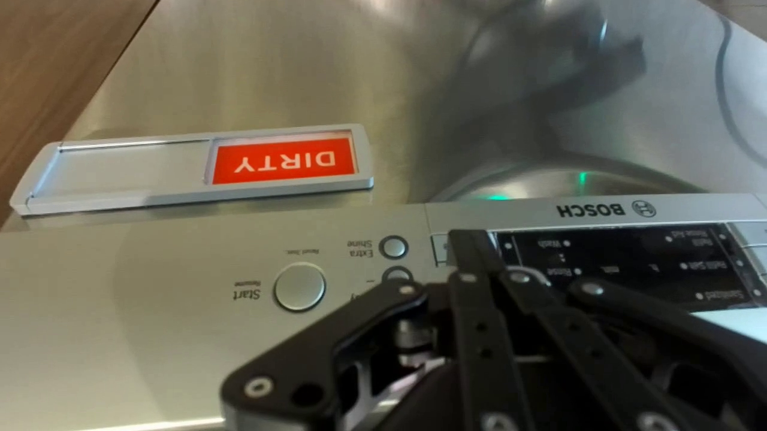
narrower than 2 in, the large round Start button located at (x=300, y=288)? Yes
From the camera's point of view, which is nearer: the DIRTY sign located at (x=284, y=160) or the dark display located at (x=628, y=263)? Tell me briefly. The dark display.
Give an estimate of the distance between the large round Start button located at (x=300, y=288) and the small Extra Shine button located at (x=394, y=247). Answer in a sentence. They're about 1.7 in apart.
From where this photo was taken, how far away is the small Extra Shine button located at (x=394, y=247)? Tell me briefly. Estimated at 7.6 in.
